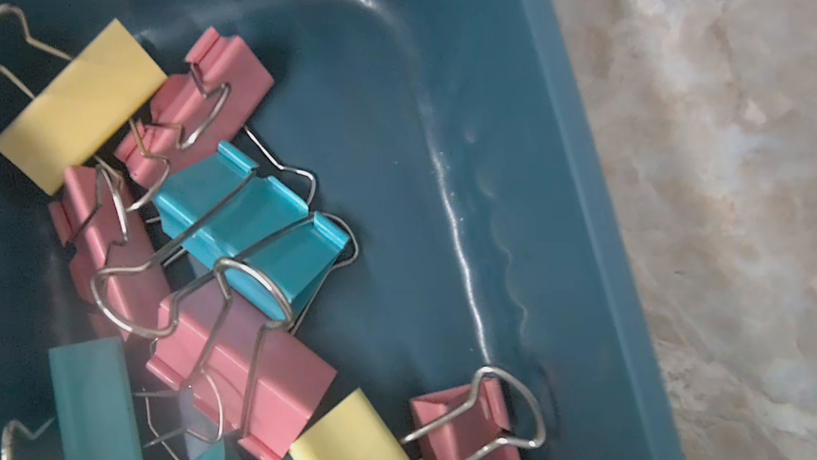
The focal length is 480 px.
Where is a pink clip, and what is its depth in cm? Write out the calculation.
Location: (221, 60)
Edge pixels: (139, 184), (248, 48)
Span in the image = √((248 − 139)² + (184 − 48)²) = 174 px
Actual span ≈ 5.2 cm
Distance from the camera = focal length × actual span ÷ span in the image = 480 × 5.2 ÷ 174 = 14.3 cm
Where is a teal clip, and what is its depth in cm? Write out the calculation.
Location: (259, 227)
Edge pixels: (174, 175), (323, 279)
Span in the image = √((323 − 174)² + (279 − 175)²) = 182 px
Actual span ≈ 5.4 cm
Distance from the camera = focal length × actual span ÷ span in the image = 480 × 5.4 ÷ 182 = 14.2 cm
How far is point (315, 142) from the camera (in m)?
0.160
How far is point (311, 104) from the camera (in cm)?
16.1
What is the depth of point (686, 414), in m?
0.149
